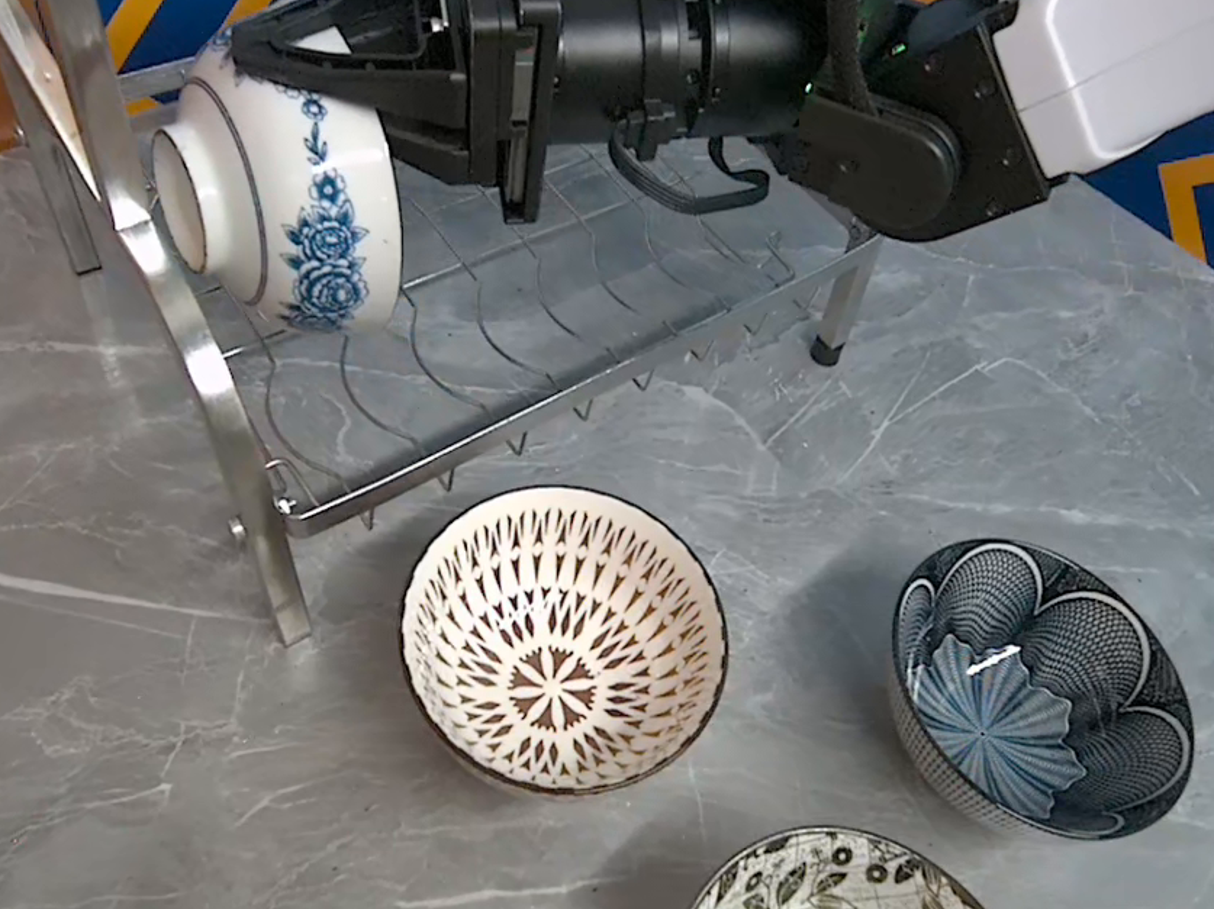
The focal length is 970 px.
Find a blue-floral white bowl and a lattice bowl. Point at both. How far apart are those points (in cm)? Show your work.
Blue-floral white bowl: at (302, 218), depth ≈ 32.9 cm
Lattice bowl: at (562, 632), depth ≈ 38.5 cm
Gap across the image ≈ 16.2 cm
Depth gap = 38.5 − 32.9 = 5.6 cm
Distance = √(gap across the image² + depth gap²) = √(16.2² + 5.6²) = 17.1 cm
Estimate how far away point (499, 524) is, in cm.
36.7
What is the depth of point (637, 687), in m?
0.37
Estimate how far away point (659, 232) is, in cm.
56.9
